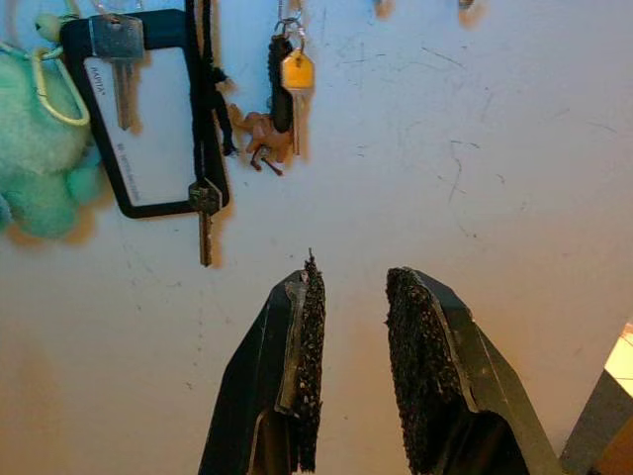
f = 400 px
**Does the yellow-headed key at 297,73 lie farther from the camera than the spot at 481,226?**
nope

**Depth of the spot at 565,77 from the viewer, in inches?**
The camera is 8.4 inches from the spot at 565,77.

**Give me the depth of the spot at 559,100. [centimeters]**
Estimated at 21.7 centimeters.

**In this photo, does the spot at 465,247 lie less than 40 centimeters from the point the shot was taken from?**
yep

